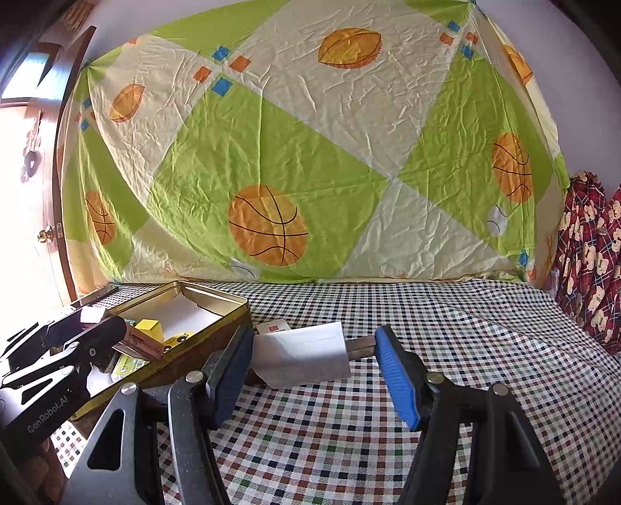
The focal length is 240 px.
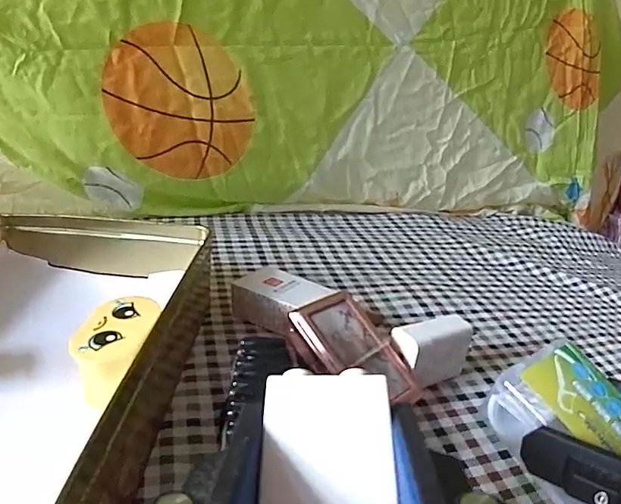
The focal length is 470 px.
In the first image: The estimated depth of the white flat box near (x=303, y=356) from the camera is 10.4cm.
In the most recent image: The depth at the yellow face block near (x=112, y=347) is 19.8cm.
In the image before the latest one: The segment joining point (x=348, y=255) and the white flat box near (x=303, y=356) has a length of 35.6cm.
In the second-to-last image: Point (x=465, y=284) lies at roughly 41.3cm from the camera.
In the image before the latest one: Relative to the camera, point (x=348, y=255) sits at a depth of 44.7cm.
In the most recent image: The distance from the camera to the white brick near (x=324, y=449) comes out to 10.1cm.
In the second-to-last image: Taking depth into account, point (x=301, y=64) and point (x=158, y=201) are 41.9cm apart.
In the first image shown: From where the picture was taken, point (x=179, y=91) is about 35.7cm away.
